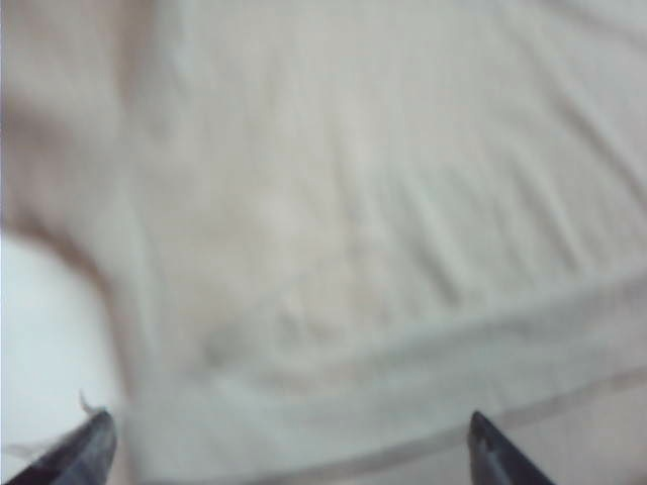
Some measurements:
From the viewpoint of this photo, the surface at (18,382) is 15.6 centimeters away.
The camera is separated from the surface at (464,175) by 24.8 centimeters.
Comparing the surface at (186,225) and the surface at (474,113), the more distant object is the surface at (474,113).
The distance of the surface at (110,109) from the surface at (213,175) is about 4.6 centimeters.
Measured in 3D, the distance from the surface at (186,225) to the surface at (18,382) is 7.8 centimeters.
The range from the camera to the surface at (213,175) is 19.5 centimeters.
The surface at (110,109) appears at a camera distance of 18.4 centimeters.
